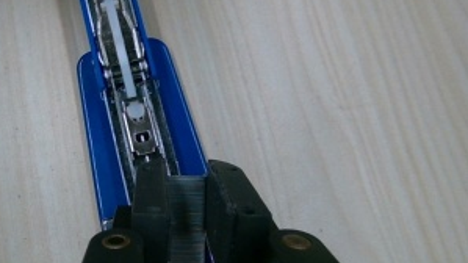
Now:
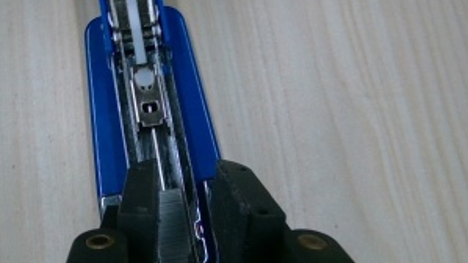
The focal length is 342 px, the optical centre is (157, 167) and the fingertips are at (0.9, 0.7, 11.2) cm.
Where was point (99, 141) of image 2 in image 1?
[97, 167]
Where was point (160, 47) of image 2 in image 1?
[147, 80]
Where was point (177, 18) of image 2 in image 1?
[161, 48]
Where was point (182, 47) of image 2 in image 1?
[168, 75]
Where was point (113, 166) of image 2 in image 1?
[112, 190]
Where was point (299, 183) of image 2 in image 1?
[284, 193]
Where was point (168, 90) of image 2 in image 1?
[157, 118]
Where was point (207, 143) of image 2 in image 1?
[196, 162]
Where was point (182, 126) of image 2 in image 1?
[173, 150]
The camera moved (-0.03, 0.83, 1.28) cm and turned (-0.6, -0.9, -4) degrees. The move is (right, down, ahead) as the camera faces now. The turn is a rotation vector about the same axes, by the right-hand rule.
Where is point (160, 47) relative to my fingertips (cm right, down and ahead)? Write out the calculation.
In image 1: (147, 80)
Lens distortion: small
Without the rotation = (147, 80) rotated by (0.6, 0.9, 4) degrees = (159, 76)
Shift in y = 76 - 47 = 29 px
Pixels from centre = 76 - 167 = -91 px
Depth = (focal length * move down - pixels from centre * move ahead) / shift = (342 * 0.83 - (-91) * 1.28) / 29 = (283.86 - (-116.48)) / 29 = 400.34 / 29 = 13.8 cm
Right of the camera = (x - centre x) * depth / focal length = (160 - 157) * 13.8 / 342 = 0.1 cm
Down from the camera = (y - centre y) * depth / focal length = (47 - 167) * 13.8 / 342 = -4.8 cm
From the fingertips = (right, down, depth) - fingertips = (0.1, -4.8, 13.8) - (0.9, 0.7, 11.2) = (-0.8, -5.5, 2.6) cm
Between the fingers? no
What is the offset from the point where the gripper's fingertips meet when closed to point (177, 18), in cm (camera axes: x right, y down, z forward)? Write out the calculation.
In image 1: (161, 48)
Lens distortion: small
Without the rotation = (161, 48) rotated by (0.6, 0.9, 4) degrees = (175, 45)
Shift in y = 45 - 18 = 27 px
Pixels from centre = 45 - 167 = -122 px
Depth = (focal length * move down - pixels from centre * move ahead) / shift = (342 * 0.83 - (-122) * 1.28) / 27 = (283.86 - (-156.16)) / 27 = 440.02 / 27 = 16.3 cm
Right of the camera = (x - centre x) * depth / focal length = (177 - 157) * 16.3 / 342 = 1.0 cm
Down from the camera = (y - centre y) * depth / focal length = (18 - 167) * 16.3 / 342 = -7.1 cm
From the fingertips = (right, down, depth) - fingertips = (1.0, -7.1, 16.3) - (0.9, 0.7, 11.2) = (0.1, -7.8, 5.1) cm
Between the fingers? no
